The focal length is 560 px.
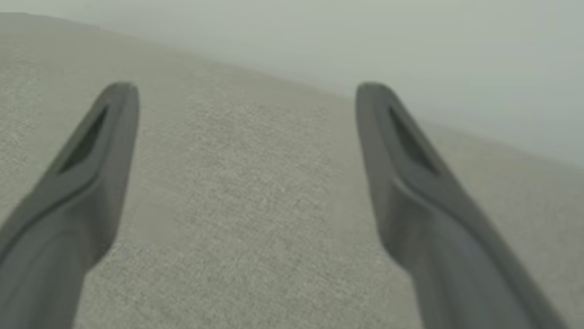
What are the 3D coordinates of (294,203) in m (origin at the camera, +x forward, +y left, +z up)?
(0.362, -0.001, -0.024)

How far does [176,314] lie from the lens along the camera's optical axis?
0.29 metres

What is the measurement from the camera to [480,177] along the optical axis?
0.41 meters

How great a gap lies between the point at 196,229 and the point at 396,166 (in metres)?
0.27

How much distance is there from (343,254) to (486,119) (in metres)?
0.34

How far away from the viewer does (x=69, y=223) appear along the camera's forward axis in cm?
8.0

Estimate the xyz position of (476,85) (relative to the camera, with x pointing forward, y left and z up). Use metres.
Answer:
(0.585, -0.192, 0.084)

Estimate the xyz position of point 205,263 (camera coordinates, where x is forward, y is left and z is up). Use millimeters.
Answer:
(318, 49, -54)

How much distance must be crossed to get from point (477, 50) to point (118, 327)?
440 millimetres

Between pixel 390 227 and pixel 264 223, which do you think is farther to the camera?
pixel 264 223

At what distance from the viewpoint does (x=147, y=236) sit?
33.1 cm

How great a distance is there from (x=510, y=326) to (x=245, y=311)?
240mm

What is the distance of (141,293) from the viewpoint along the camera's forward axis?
300 millimetres

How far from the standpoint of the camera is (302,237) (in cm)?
33.9

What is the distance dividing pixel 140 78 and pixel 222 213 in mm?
200

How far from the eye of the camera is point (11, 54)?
0.52 metres

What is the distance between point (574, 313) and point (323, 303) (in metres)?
0.13

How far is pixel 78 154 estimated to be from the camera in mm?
89

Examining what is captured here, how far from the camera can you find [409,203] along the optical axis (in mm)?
83
